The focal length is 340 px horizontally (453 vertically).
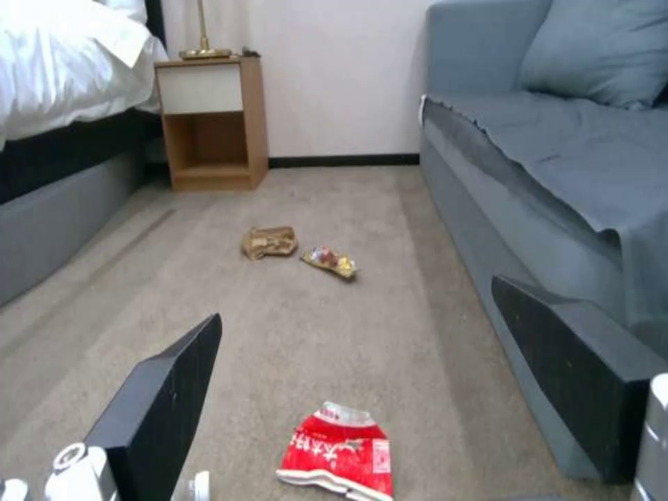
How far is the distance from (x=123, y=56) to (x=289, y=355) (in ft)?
3.45

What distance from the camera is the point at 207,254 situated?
1.08 m

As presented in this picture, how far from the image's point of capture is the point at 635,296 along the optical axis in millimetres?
323

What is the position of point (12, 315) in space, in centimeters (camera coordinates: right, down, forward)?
(-80.4, 13.1, 84.7)

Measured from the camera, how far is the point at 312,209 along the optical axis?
1354 mm

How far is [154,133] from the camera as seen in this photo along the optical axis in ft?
5.19

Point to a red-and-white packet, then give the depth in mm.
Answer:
(337, 450), 509 mm

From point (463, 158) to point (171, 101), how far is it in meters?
1.25

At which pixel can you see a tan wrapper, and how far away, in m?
(269, 241), 1.048 m

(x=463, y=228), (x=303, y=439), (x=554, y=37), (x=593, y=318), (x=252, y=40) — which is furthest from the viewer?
(x=252, y=40)

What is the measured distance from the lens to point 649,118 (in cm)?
74.8

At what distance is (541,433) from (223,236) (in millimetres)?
999

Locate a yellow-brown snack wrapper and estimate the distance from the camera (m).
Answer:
(330,260), 0.982 m

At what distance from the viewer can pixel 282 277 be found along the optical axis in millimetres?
949

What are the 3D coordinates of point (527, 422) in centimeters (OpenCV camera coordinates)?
(32.2, 22.0, 55.9)

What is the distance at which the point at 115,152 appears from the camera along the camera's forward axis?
4.319 ft

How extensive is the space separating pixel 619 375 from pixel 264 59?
184.1 centimetres

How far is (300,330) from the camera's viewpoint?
0.77m

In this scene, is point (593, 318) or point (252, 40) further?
point (252, 40)

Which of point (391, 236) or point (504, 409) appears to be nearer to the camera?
point (504, 409)
